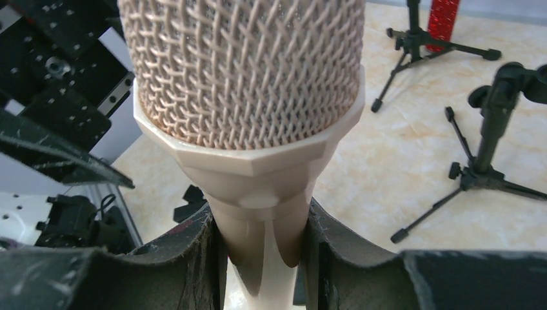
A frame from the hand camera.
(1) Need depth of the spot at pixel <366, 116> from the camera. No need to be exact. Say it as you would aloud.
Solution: four hundred sixty-eight millimetres
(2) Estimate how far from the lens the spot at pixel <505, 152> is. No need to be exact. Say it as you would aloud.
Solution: three hundred fifty-one millimetres
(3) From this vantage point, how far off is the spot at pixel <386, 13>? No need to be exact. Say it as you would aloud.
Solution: five hundred eighty-five millimetres
